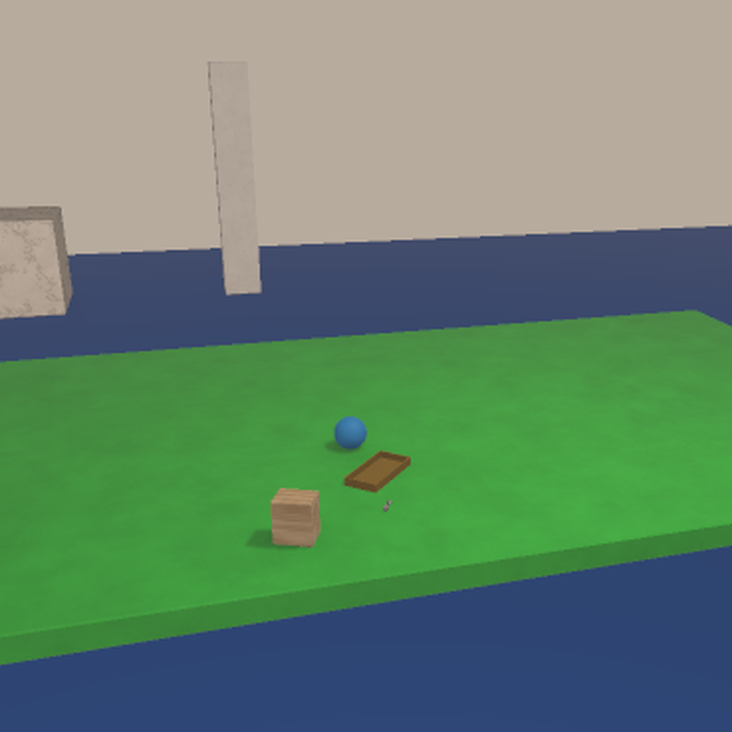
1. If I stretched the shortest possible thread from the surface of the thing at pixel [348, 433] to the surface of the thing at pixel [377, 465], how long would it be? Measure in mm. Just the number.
29
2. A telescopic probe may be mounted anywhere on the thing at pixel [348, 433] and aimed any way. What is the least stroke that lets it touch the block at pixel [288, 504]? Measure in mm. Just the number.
188
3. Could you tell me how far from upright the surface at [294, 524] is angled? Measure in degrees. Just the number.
0
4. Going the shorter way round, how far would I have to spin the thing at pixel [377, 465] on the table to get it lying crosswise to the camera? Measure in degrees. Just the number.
60
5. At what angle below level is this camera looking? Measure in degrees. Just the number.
19
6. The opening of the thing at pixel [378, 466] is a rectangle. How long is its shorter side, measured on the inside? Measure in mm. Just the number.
37
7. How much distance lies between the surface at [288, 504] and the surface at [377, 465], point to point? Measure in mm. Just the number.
202
